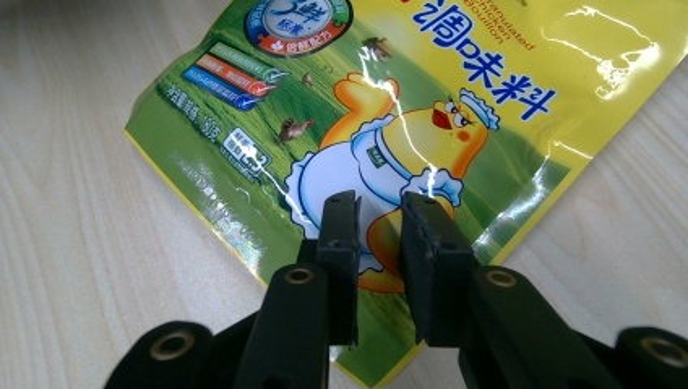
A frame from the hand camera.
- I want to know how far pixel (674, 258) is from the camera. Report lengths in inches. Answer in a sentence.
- Measured from the camera, pixel (674, 258) is 4.6 inches away.
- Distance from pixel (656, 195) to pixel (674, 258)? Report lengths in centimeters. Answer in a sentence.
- A straight line from pixel (674, 258) to pixel (656, 195) would be 2.2 centimeters long.
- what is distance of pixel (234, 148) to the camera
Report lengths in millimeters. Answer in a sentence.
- From where the picture was taken, pixel (234, 148) is about 123 millimeters away.
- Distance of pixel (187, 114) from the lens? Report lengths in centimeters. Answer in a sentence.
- The distance from the camera to pixel (187, 114) is 13.1 centimeters.
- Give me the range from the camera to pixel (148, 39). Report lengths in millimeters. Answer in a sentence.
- The camera sees pixel (148, 39) at a depth of 174 millimeters.
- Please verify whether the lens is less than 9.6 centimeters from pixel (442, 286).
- yes
